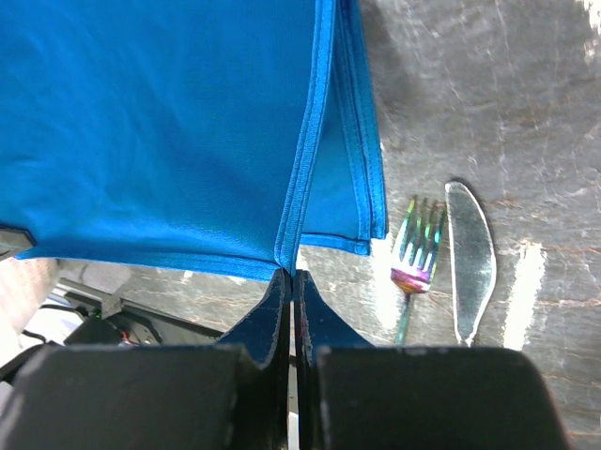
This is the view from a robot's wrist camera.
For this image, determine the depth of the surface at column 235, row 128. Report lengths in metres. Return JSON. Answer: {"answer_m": 0.182}
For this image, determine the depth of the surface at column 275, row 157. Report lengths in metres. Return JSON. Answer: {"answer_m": 0.176}
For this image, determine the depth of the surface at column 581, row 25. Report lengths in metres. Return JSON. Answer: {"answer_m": 0.124}
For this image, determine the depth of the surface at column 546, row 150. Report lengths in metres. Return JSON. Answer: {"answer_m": 0.153}
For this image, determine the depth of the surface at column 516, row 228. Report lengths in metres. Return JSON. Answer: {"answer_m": 0.181}
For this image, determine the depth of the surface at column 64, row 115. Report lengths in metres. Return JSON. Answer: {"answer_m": 0.225}
